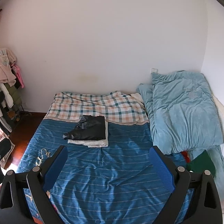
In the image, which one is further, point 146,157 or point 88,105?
point 88,105

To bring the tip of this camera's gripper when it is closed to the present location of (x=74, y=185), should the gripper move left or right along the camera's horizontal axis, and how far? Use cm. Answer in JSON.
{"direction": "left", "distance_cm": 24.0}

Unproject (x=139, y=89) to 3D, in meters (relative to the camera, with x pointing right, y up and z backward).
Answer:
(0.351, 0.289, -1.282)

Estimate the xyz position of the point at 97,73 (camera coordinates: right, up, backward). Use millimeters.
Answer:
(-176, 468, -1197)

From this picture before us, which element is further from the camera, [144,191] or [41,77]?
[41,77]

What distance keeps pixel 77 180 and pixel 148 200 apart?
1.654 ft

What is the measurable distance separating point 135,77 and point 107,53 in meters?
0.439

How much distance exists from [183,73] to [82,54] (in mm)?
1261

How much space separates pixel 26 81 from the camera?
1.214m

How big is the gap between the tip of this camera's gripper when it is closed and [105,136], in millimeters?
692

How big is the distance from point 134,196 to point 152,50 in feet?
4.493

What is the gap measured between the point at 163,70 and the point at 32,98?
203.7cm

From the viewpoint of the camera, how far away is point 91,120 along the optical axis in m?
0.850

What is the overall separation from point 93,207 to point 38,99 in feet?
5.501

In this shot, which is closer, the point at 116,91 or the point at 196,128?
the point at 196,128

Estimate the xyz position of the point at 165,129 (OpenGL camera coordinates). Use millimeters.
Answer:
(443, -143, -792)

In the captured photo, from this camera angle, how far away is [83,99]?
1.304m

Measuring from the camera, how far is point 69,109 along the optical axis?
1132mm

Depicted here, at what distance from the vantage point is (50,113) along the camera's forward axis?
1057mm

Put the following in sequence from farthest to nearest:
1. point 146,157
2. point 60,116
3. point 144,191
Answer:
point 60,116, point 146,157, point 144,191

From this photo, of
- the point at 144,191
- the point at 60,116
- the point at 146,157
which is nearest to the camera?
the point at 144,191

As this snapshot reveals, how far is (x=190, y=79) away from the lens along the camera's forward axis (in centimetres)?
101.0

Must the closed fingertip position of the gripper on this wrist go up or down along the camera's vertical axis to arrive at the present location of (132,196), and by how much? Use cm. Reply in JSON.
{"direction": "down", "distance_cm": 50.0}

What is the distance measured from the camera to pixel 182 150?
696 mm

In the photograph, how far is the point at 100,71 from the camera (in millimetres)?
1187

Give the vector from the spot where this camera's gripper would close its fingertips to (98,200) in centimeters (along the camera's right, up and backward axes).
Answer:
(-7.7, -50.6, -35.5)

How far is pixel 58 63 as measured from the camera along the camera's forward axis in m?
1.096
